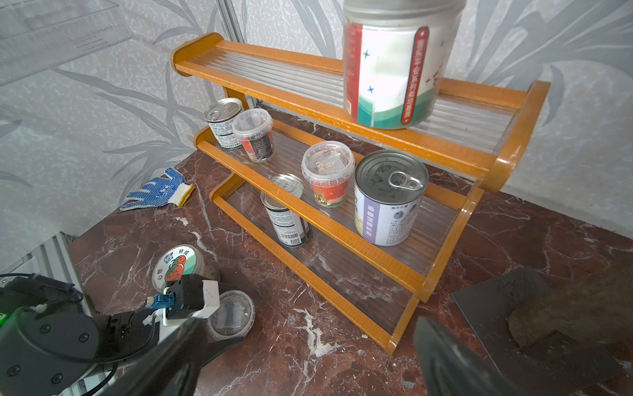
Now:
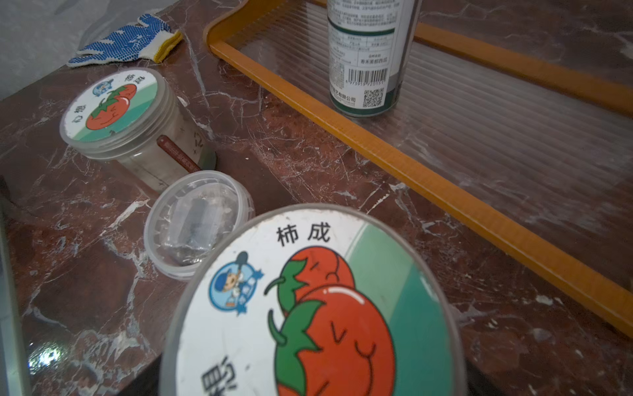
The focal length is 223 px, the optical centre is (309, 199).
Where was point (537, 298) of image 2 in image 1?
[362, 336]
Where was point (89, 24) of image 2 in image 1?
[131, 176]
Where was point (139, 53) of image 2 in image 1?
[168, 201]
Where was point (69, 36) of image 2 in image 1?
[119, 186]
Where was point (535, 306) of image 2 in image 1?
[360, 339]
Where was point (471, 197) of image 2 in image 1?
[334, 291]
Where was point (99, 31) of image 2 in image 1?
[137, 179]
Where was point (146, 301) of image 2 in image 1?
hidden
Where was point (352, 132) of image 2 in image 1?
[287, 258]
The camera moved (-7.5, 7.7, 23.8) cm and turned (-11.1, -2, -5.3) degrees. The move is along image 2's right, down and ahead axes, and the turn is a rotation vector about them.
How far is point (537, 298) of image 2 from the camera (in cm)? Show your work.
Same point in image 1: (362, 336)
Lens distortion: small, but non-square pixels can throw off triangulation
Depth ≈ 15.3 cm
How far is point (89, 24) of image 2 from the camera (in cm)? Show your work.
Same point in image 1: (131, 176)
Lens distortion: small, but non-square pixels can throw off triangulation
Depth ≈ 44.7 cm
